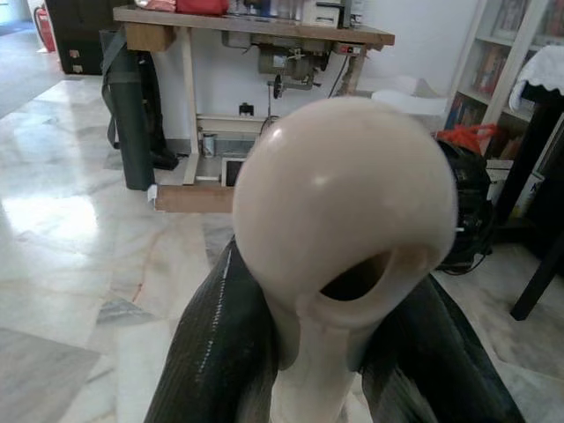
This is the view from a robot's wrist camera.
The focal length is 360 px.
**Question:** How far into the scene is the spot at pixel (181, 328), counting from the camera? [mm] Return JSON.
**Answer:** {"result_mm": 66}

**Question:** How far is the spot at pixel (13, 343) from where the picture was taken? [mm] Return JSON.
**Answer:** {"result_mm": 898}

**Question:** Where along the depth axis is the spot at pixel (494, 345), counting from the camera? [mm] Return JSON.
**Answer:** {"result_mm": 1006}

**Question:** Looking at this photo, what's the depth of the spot at pixel (102, 273)? [mm] Return JSON.
**Answer:** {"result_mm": 1111}

**Question:** Measure how far the spot at pixel (165, 49) and the spot at pixel (1, 200) are from each other. [mm] Return JSON.
**Answer:** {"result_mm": 873}

**Question:** I'd like the distance from the camera to the spot at pixel (340, 43). [mm] Return JSON.
**Answer:** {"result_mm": 1314}

**Question:** what is distance of the spot at pixel (165, 49) to the camera
[mm] Return JSON.
**Answer:** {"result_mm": 1253}

**Question:** Depth estimate for the spot at pixel (1, 200), please. [mm] Return JSON.
**Answer:** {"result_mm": 1390}

